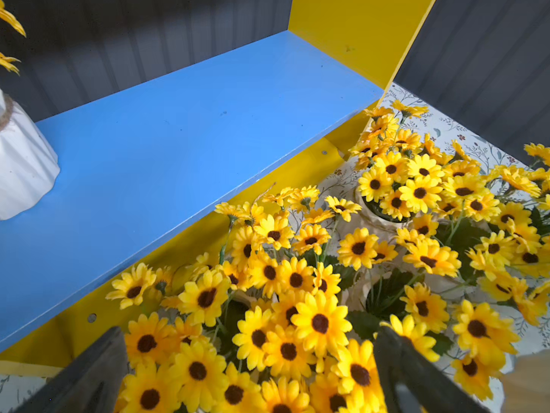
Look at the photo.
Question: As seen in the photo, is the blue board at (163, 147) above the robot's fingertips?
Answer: yes

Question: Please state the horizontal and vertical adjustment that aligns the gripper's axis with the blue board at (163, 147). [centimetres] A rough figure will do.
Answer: 9 centimetres to the left, then 1 centimetre up

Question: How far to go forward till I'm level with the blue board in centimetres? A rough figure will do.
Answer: about 21 centimetres

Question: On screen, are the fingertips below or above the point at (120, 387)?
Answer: above

